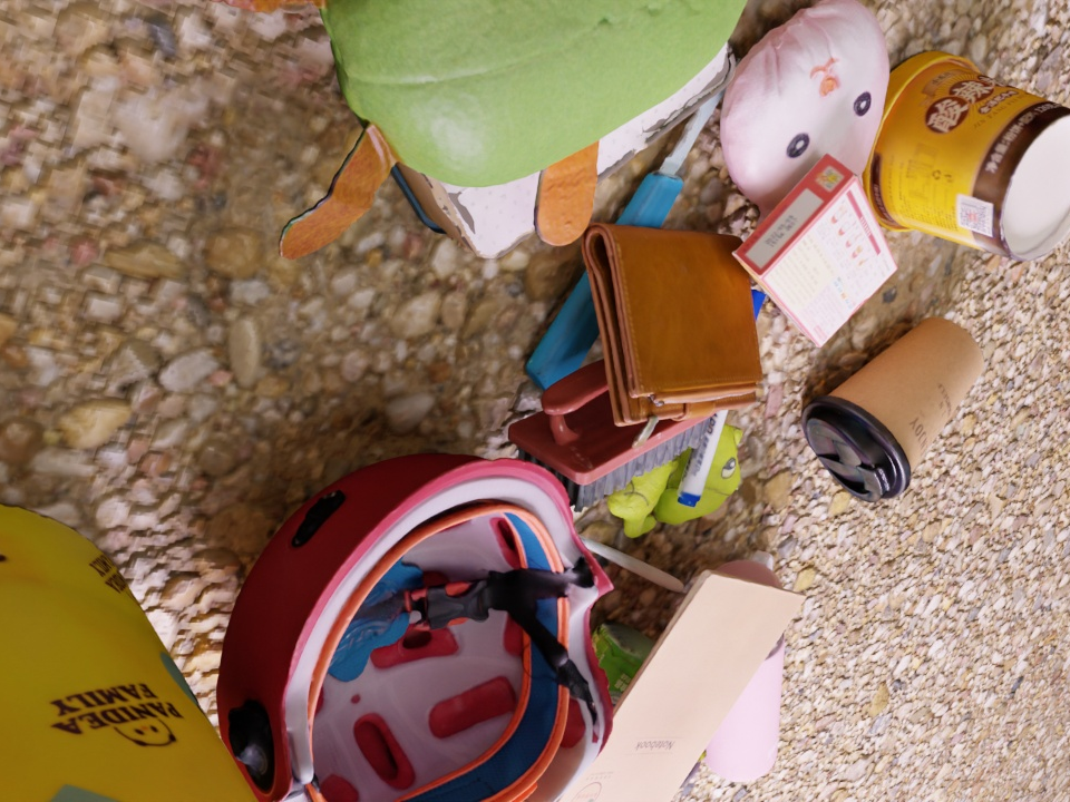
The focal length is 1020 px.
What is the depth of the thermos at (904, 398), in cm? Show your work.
Opposite edges: (823, 465), (982, 352)
Actual span across the view ≈ 14.5 cm
Apparent span = √((982 - 823)² + (465 - 352)²) = 195 px
Depth = focal length · actual span / apparent span = 1020 · 14.5 / 195 = 75.8 cm
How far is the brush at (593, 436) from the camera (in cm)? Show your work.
Opposite edges: (569, 501), (707, 420)
Actual span across the view ≈ 9.4 cm
Apparent span = √((707 - 569)² + (501 - 420)²) = 160 px
Depth = focal length · actual span / apparent span = 1020 · 9.4 / 160 = 59.9 cm
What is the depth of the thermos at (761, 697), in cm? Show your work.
Opposite edges: (755, 553), (742, 781)
Actual span across the view ≈ 18.5 cm
Apparent span = √((755 - 742)² + (781 - 553)²) = 228 px
Depth = focal length · actual span / apparent span = 1020 · 18.5 / 228 = 82.8 cm
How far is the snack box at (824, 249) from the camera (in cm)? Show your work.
Opposite edges: (756, 283), (860, 179)
Actual span across the view ≈ 9.1 cm
Apparent span = √((860 - 756)² + (283 - 179)²) = 147 px
Depth = focal length · actual span / apparent span = 1020 · 9.1 / 147 = 63.1 cm
